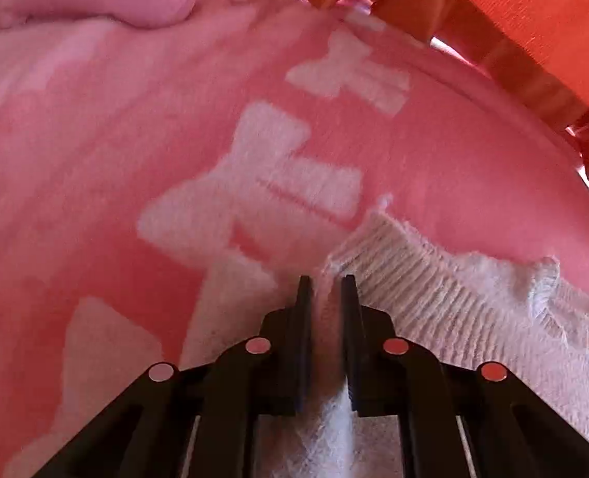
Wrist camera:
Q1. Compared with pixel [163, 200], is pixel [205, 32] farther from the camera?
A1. yep

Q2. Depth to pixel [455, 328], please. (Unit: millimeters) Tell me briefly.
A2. 142 millimeters, roughly.

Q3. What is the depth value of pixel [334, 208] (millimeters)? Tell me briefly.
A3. 168 millimeters or so.

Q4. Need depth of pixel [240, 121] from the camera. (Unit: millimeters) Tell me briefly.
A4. Close to 179 millimeters.

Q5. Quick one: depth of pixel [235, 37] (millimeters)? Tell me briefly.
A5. 210 millimeters from the camera.

